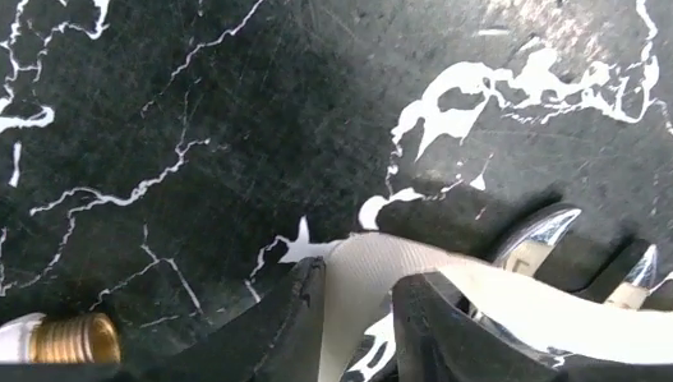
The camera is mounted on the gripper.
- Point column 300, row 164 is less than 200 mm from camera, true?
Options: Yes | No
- Yes
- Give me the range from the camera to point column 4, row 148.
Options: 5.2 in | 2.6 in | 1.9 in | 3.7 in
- 5.2 in
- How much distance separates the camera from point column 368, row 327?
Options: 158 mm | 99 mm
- 158 mm
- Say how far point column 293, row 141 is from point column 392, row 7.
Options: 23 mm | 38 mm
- 38 mm
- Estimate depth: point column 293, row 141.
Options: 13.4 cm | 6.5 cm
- 13.4 cm
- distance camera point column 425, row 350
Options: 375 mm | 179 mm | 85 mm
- 85 mm
